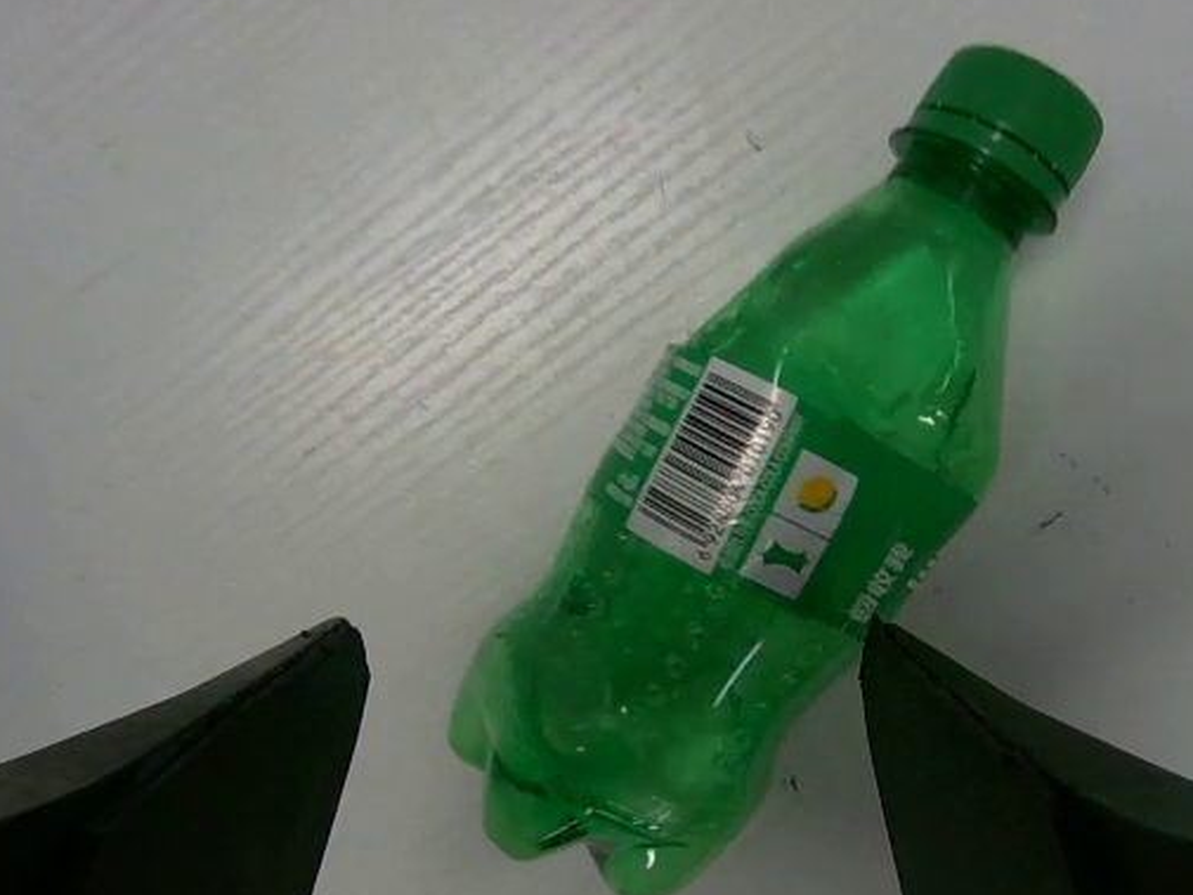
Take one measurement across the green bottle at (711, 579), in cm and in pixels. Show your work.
Physical size ≈ 15.8 cm
Edge pixels: (513, 853), (1071, 85)
Size in pixels = √((1071 − 513)² + (853 − 85)²) = 949 px
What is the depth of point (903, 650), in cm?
13.1
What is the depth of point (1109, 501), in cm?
19.9
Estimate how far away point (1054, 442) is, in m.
0.198
